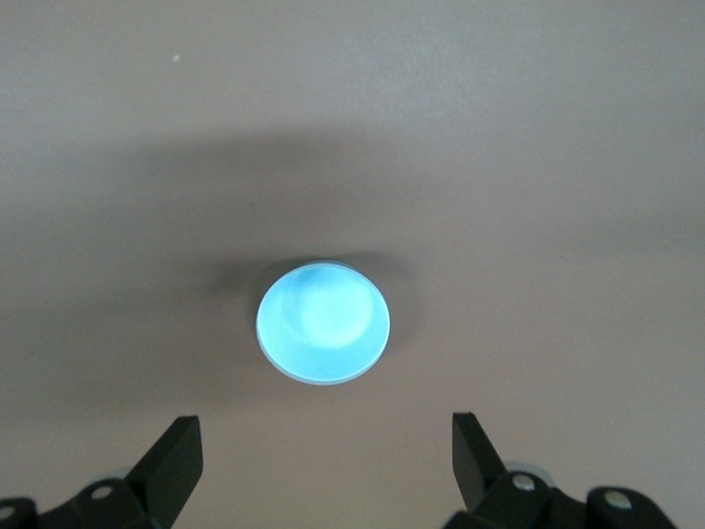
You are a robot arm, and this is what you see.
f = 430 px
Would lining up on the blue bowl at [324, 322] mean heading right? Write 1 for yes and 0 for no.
0
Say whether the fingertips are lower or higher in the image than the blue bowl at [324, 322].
Lower.
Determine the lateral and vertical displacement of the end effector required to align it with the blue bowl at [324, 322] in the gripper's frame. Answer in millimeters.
Left: 18 millimeters, down: 28 millimeters.
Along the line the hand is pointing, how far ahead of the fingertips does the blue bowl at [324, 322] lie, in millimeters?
Around 265 millimeters.
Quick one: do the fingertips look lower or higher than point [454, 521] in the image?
Higher.
